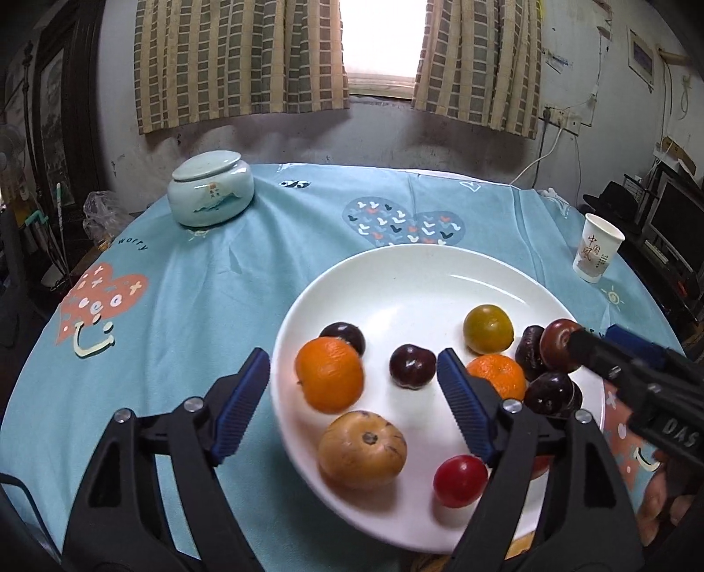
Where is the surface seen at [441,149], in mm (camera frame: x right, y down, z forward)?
(333, -479, 883)

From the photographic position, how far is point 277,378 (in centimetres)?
14.7

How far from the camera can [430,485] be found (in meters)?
0.120

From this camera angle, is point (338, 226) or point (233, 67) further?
point (233, 67)

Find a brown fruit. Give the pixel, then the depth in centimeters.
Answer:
(361, 449), 11.1 centimeters

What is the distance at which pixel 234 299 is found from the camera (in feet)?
0.776

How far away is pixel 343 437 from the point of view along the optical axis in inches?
4.56

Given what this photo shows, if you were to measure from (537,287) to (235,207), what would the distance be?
38.3 centimetres

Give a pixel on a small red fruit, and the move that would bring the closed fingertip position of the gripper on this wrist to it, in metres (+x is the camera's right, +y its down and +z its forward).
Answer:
(460, 480), offset (0.055, 0.068, -0.030)

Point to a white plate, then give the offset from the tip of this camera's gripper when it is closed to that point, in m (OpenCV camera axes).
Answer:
(409, 273), offset (0.054, -0.040, 0.120)

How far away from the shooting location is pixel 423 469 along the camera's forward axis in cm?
13.0

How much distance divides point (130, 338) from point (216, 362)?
10.4 cm

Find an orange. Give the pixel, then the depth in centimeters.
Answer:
(330, 375), 14.7 centimeters

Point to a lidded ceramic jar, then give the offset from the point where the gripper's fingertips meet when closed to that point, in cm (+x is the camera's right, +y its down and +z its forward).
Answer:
(210, 193), offset (-18.5, -14.6, 17.7)

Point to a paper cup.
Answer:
(598, 248)

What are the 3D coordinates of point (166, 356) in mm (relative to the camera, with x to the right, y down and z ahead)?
(-153, 64, 179)

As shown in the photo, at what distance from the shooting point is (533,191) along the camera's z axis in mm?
449

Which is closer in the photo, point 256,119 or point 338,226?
point 338,226

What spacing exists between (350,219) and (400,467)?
0.296 metres

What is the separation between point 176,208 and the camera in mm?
314

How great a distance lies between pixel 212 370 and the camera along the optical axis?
0.179 m

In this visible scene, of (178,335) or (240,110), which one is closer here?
(178,335)

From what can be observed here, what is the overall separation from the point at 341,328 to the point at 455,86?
85.1 cm
